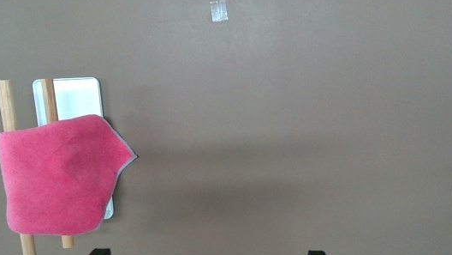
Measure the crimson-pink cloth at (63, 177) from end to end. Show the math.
Actual size ≈ 17.1 cm
Edges: (4, 186), (123, 168)
Size in pixels = √((123 − 4)² + (186 − 168)²) = 120 px
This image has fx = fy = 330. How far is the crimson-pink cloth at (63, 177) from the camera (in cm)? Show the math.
Depth = focal length × actual size ÷ size in pixels = 330 × 17.1 ÷ 120 = 47.0 cm
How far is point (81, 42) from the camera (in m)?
0.523
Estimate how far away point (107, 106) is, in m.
0.540
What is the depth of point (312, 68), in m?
0.529
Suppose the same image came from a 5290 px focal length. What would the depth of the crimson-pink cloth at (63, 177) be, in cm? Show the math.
Depth = focal length × actual size ÷ size in pixels = 5290 × 17.1 ÷ 120 = 753.8 cm
